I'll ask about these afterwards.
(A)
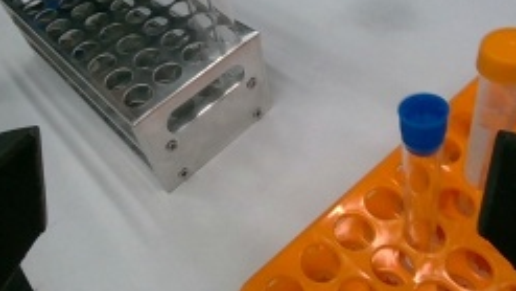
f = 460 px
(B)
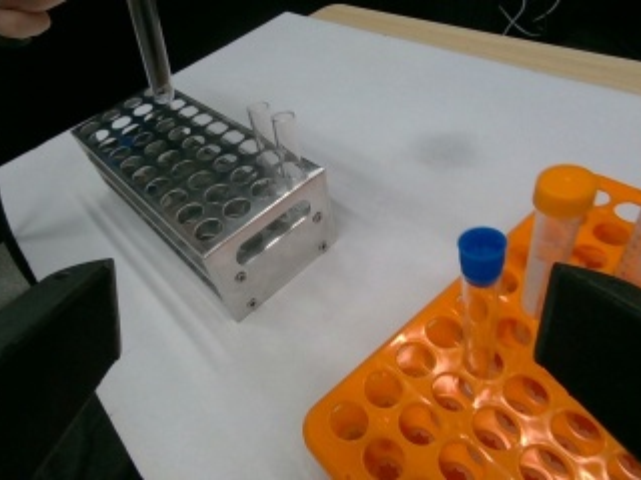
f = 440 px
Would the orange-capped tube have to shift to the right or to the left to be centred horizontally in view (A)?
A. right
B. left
B
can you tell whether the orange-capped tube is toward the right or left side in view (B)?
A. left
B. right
B
